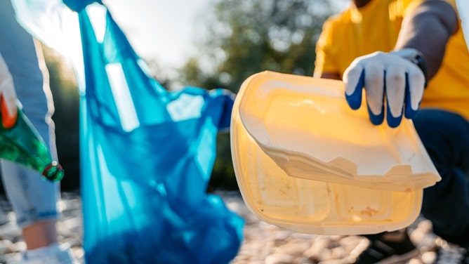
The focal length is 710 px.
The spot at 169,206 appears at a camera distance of 129 centimetres.
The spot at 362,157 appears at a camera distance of 93 centimetres.
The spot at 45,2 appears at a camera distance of 127 centimetres.
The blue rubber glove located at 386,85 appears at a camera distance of 88 centimetres.
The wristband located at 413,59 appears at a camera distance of 100 centimetres.
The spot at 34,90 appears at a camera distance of 129 centimetres.
